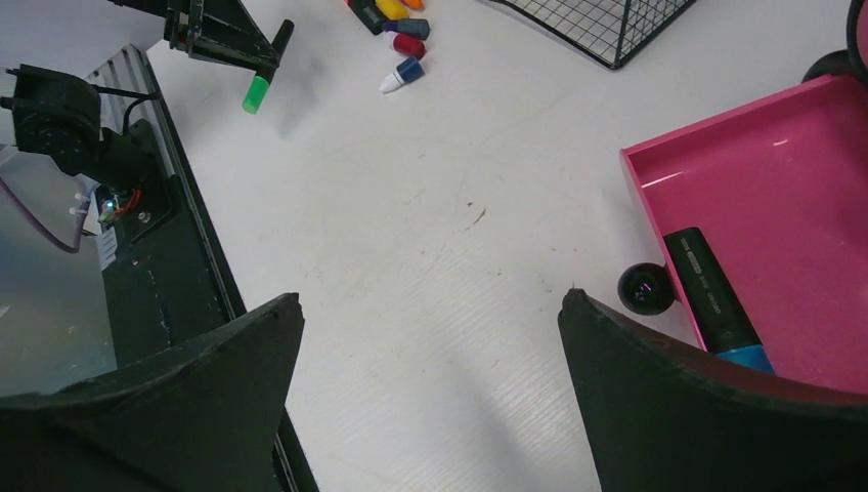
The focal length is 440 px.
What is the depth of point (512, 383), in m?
0.326
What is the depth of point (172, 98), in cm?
62.1
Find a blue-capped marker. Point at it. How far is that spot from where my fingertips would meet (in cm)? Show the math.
Where the fingertips would meet: pixel (431, 303), depth ≈ 14.9 cm
Blue-capped marker: pixel (407, 72), depth ≈ 46.9 cm
Forward = object depth - fingertip depth = 46.9 - 14.9 = 32.0 cm
Right of the fingertips ≈ -2.7 cm
Down from the fingertips ≈ -20.7 cm
Straight-line distance = √(forward² + right² + down²) = √(32.0² + (-2.7)² + (-20.7)²) = 38.2 cm
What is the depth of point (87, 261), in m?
0.539
